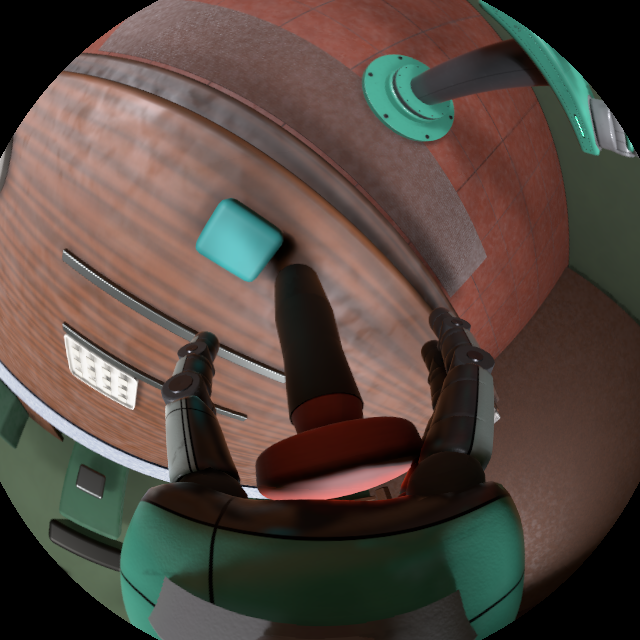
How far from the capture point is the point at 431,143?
769 millimetres

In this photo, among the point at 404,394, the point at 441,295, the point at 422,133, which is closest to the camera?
the point at 441,295

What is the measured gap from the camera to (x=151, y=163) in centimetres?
10.9

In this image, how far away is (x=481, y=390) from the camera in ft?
0.162

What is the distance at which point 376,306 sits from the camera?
0.791ft

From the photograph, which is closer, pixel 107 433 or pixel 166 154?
pixel 166 154

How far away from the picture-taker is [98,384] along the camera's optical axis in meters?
0.224

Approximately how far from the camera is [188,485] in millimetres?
31

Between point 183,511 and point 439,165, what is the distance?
137.3 cm

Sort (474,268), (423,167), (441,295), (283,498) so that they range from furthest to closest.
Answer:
(474,268) → (423,167) → (441,295) → (283,498)

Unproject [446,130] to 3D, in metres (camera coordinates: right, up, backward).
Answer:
(0.670, 1.004, -0.684)

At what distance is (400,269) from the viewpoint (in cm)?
27.6

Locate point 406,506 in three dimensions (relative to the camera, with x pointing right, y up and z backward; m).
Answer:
(0.015, -0.033, -0.026)

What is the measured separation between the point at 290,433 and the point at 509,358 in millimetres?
3042

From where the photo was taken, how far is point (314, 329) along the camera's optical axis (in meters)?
0.120

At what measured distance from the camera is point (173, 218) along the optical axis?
145mm

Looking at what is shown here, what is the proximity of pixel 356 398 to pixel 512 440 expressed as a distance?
2998mm

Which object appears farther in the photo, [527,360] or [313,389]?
[527,360]

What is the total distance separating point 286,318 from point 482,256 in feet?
5.572

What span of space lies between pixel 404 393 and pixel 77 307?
0.549 m

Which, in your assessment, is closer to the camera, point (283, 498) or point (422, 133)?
point (283, 498)

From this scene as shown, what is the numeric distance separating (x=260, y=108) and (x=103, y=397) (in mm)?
1133

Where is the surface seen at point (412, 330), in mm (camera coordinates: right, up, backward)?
(126, -14, -276)
